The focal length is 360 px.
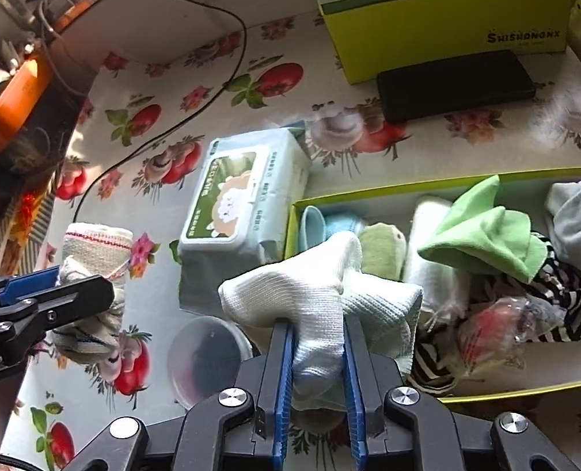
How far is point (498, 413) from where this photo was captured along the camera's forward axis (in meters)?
0.187

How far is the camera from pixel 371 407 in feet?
0.246

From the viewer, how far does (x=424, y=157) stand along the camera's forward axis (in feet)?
0.969

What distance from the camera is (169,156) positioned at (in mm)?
450

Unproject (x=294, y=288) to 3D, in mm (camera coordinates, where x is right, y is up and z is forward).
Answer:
(1, -17, 112)

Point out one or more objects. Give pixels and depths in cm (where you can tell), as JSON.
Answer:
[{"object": "yellow-green box", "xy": [447, 19], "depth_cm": 28.0}, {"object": "clear round container", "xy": [208, 355]}, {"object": "white sock", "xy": [308, 301], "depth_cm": 10.9}, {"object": "black flat case", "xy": [455, 85], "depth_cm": 30.5}, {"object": "black cable", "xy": [176, 122]}, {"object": "green cloth", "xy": [484, 229], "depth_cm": 18.7}]

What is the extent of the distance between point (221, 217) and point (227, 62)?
1.166 ft

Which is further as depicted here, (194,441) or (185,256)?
(185,256)

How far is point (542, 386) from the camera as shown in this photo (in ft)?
0.583

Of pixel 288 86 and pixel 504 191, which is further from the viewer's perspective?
pixel 288 86

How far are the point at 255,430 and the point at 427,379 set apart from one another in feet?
0.541

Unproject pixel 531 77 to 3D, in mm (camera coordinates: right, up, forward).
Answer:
(251, 169, 283)

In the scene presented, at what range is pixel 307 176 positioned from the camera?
32.4 centimetres

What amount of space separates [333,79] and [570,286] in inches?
13.12

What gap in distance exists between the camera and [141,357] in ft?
1.077

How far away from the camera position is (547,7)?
0.770ft

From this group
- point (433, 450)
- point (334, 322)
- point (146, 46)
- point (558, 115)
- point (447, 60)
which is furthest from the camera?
point (146, 46)
